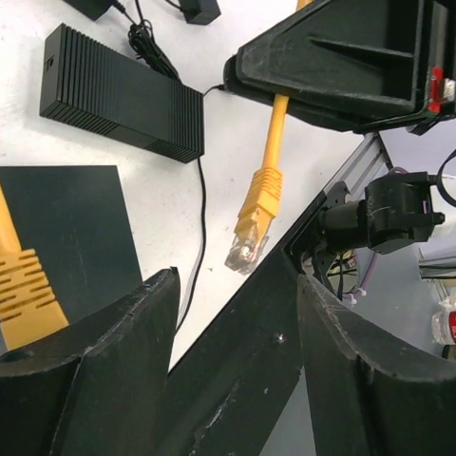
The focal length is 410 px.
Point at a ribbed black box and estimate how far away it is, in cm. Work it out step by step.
Location: (105, 95)
Edge pixels: (44, 67), (203, 119)
Apparent span = √((203 - 44)² + (119 - 67)²) = 167 px
Physical span ≈ 13.9 cm
Distance from the camera = focal length × physical span / apparent span = 410 × 13.9 / 167 = 34.1 cm
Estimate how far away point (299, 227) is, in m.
0.525
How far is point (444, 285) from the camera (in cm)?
89.1
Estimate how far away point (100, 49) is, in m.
0.320
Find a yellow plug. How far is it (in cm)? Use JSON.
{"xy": [29, 313], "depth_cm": 11.0}
